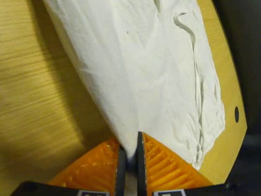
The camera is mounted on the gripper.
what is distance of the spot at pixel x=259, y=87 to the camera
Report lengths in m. 0.612
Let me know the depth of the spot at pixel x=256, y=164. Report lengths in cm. 67.6
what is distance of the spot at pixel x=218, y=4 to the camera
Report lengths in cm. 58.6
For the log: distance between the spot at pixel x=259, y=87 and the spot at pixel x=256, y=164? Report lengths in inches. 14.7
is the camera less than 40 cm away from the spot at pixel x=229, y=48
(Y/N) N
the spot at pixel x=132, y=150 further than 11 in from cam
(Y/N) N
